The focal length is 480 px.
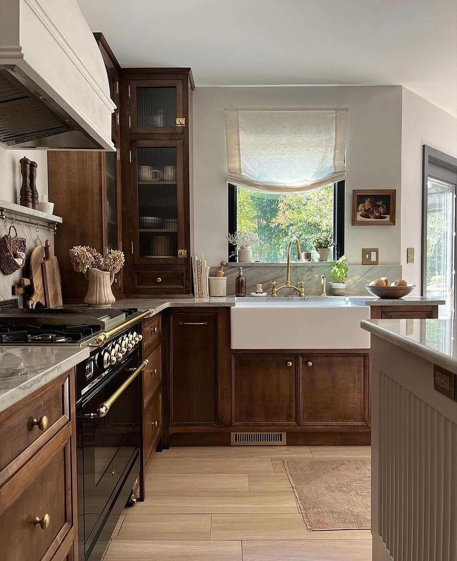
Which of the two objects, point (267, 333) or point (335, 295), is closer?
point (267, 333)

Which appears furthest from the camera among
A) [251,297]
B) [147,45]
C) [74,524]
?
[251,297]

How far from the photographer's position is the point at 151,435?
2730 millimetres

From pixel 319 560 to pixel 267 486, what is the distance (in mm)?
680

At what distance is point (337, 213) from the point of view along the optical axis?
3.89 metres

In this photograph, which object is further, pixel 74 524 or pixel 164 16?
pixel 164 16

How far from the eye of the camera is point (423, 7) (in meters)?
2.60

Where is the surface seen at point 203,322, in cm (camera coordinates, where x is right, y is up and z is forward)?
(-17, -28, 315)

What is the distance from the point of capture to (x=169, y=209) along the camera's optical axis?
3.47 metres

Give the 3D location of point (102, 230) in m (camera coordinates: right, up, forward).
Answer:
(-0.77, 0.31, 2.93)

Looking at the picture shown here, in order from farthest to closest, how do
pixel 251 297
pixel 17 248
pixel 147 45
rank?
pixel 251 297, pixel 147 45, pixel 17 248

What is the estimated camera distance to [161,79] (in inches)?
135

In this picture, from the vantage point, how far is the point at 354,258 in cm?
385

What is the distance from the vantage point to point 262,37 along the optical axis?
116 inches

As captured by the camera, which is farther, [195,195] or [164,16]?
[195,195]

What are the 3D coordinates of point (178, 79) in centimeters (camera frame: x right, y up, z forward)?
(-36, 144, 343)

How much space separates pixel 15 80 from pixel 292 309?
2.10m

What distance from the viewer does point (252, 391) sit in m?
3.15

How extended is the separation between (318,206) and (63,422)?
3038 mm

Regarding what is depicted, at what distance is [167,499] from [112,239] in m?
1.66

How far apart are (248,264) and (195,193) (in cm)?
71

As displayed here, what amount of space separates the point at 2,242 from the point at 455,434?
1967 millimetres

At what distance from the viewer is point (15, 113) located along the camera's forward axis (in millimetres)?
1791
